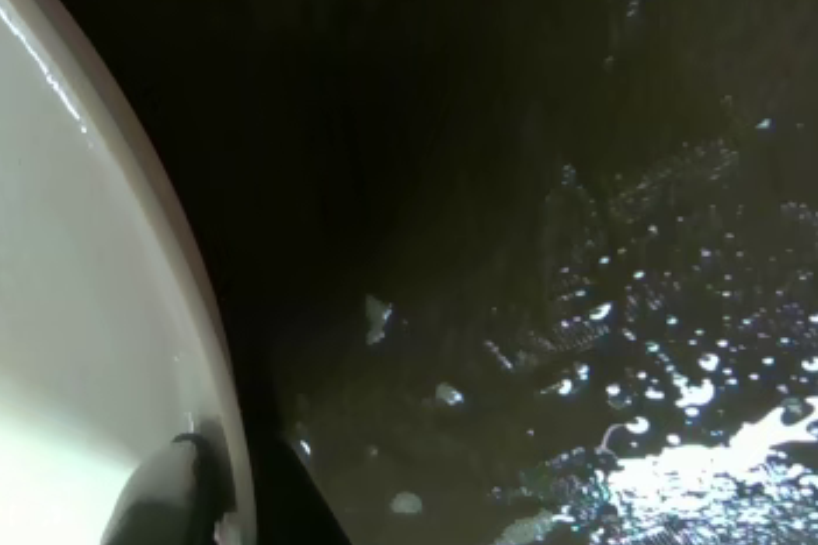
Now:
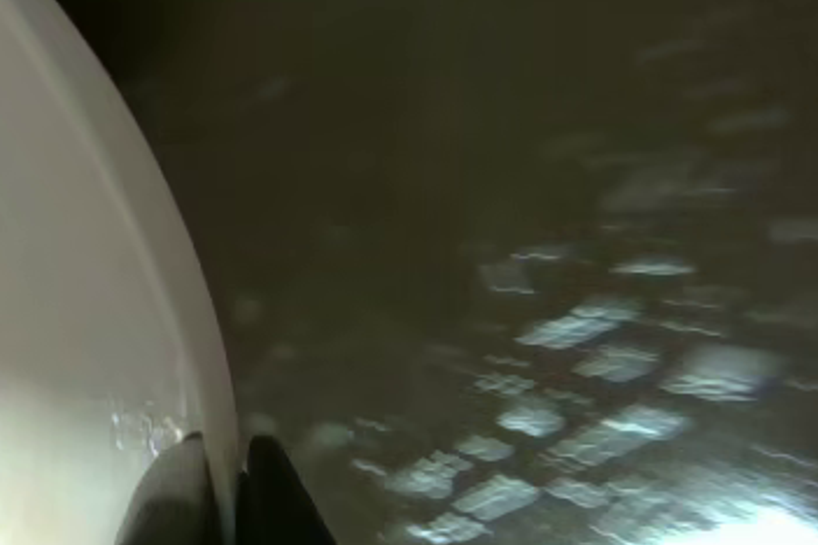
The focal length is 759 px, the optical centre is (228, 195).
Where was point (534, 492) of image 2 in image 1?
out of view
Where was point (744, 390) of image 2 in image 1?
out of view
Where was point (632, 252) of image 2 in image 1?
out of view
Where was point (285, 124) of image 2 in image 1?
out of view
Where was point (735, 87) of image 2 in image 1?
out of view
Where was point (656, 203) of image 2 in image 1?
out of view
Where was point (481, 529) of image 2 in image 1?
out of view
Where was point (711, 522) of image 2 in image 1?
out of view
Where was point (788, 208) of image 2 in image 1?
out of view
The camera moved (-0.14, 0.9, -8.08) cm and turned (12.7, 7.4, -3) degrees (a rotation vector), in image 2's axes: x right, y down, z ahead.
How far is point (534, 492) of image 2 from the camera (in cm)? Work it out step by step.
In image 1: out of view, so can't triangulate
Depth by eye ≈ 15.9 cm
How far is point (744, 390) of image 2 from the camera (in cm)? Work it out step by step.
In image 1: out of view, so can't triangulate
Depth by eye ≈ 15.0 cm
